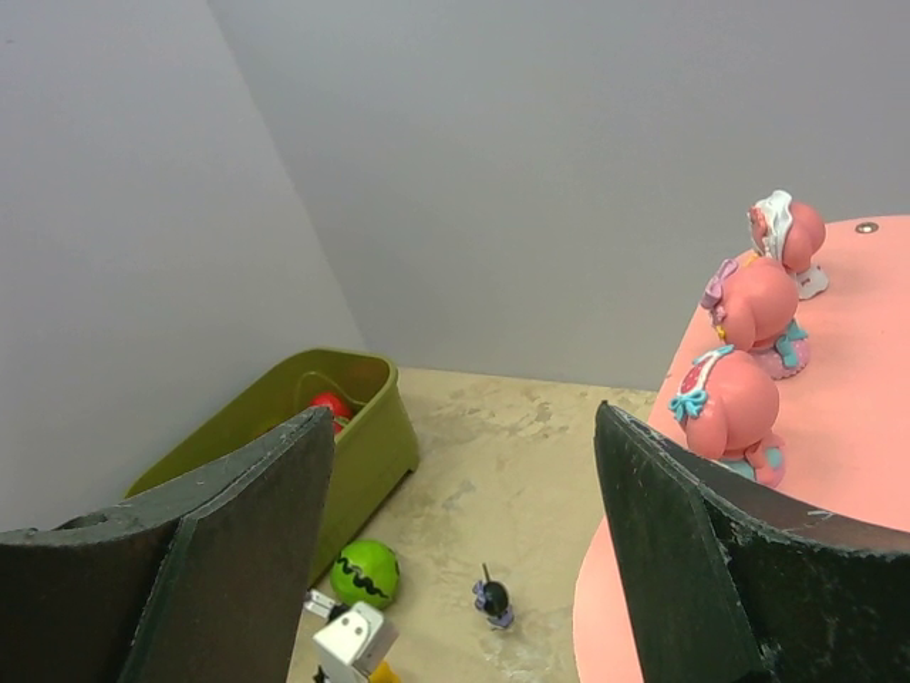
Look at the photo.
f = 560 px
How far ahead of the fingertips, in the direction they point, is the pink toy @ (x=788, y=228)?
The gripper's remaining advance to be level with the pink toy @ (x=788, y=228) is 16.9 cm.
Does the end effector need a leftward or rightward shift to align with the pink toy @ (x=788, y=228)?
To center on the pink toy @ (x=788, y=228), the arm must translate right.
